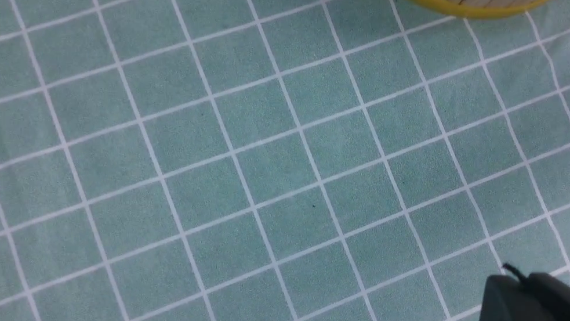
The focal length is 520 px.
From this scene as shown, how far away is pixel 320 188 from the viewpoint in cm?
35.4

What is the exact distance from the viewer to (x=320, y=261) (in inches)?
13.56

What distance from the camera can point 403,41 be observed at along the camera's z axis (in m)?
0.377

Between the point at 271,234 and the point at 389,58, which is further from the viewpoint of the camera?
the point at 389,58

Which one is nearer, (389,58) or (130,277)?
(130,277)

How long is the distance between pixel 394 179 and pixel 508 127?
0.094 metres

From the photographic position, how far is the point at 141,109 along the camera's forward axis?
0.353m

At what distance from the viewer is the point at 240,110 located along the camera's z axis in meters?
0.358

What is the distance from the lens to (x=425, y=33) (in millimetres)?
379

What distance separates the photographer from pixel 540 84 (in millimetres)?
380

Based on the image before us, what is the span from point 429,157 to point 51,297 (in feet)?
0.857

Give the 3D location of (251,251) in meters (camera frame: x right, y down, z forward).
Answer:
(-0.022, 0.059, 0.343)

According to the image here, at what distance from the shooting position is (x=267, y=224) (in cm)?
34.6

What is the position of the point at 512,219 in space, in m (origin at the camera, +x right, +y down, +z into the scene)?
(0.161, 0.041, 0.361)

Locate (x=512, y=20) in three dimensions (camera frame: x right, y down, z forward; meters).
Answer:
(0.169, -0.104, 0.387)

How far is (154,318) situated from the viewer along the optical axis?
1.085 feet

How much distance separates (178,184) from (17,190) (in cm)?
9.8

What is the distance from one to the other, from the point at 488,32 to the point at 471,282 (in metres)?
0.183

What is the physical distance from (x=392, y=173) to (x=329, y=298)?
9.6cm
